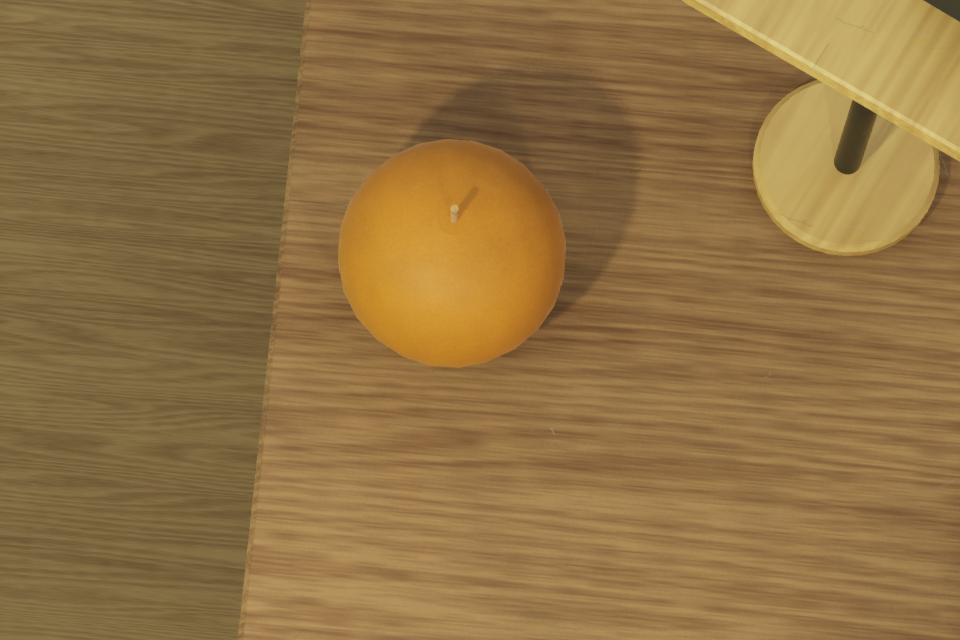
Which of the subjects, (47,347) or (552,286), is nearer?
(552,286)

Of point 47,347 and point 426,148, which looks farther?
point 47,347

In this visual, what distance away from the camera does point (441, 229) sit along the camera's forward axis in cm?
131.1

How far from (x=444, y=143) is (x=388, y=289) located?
53 mm

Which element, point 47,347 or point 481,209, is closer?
point 481,209

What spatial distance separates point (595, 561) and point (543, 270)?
3.90 inches

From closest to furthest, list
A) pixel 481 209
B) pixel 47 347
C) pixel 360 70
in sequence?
pixel 481 209
pixel 360 70
pixel 47 347

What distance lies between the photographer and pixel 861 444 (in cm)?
136.4

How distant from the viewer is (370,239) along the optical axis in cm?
131.9

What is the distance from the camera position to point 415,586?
1346 mm

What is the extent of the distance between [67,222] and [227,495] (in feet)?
0.531

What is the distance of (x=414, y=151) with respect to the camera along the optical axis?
1.332 m

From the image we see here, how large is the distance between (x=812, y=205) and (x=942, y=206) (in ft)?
0.148

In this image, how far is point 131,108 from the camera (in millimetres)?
2087

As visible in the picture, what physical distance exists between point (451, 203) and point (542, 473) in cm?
10.2

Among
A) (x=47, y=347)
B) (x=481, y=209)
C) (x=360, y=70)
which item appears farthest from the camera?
(x=47, y=347)

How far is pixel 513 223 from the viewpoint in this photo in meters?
1.316

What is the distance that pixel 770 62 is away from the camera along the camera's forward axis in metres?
1.404

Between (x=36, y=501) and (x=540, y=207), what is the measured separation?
74.6cm

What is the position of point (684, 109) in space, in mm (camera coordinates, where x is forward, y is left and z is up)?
(1398, -69, 71)

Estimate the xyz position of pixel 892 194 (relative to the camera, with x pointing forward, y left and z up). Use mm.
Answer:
(1382, -137, 42)

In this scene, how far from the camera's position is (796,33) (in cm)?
121.1

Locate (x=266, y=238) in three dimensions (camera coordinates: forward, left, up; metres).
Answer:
(2.068, 0.106, 0.040)
